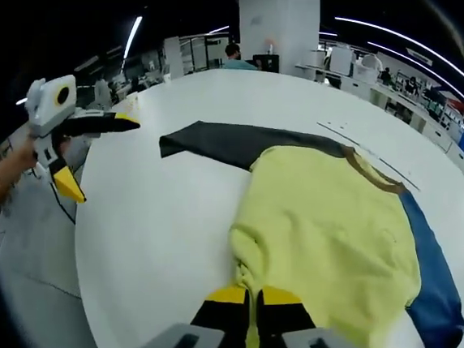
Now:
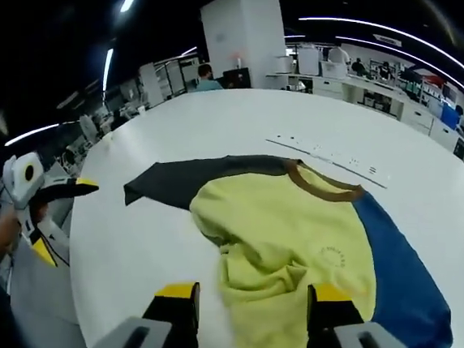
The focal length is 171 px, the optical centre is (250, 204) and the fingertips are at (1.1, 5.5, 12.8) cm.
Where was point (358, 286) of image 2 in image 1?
[408, 265]
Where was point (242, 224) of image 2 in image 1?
[305, 193]
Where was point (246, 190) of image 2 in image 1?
[307, 162]
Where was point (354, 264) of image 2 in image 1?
[403, 247]
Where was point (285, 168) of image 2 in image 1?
[342, 152]
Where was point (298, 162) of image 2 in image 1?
[353, 150]
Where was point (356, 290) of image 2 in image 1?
[407, 268]
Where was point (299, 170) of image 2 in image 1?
[355, 157]
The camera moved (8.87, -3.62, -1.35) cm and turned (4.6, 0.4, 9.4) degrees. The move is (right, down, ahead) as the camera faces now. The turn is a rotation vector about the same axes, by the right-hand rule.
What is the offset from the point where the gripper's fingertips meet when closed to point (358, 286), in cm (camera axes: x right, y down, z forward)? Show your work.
In image 1: (408, 265)
Lens distortion: too large to triangulate
Estimated depth ≈ 14.4 cm
Right of the camera ≈ 11.8 cm
Down from the camera ≈ 8.9 cm
From the fingertips = (right, down, depth) − fingertips = (11.8, 8.9, 14.4) − (1.1, 5.5, 12.8) = (10.7, 3.4, 1.6) cm
Would the fingertips close on that exact spot? no
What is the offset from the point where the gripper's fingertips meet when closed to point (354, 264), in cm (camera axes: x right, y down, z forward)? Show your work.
In image 1: (403, 247)
Lens distortion: too large to triangulate
Estimated depth ≈ 16.2 cm
Right of the camera ≈ 12.1 cm
Down from the camera ≈ 6.9 cm
From the fingertips = (right, down, depth) − fingertips = (12.1, 6.9, 16.2) − (1.1, 5.5, 12.8) = (11.0, 1.4, 3.4) cm
Would the fingertips close on that exact spot? no
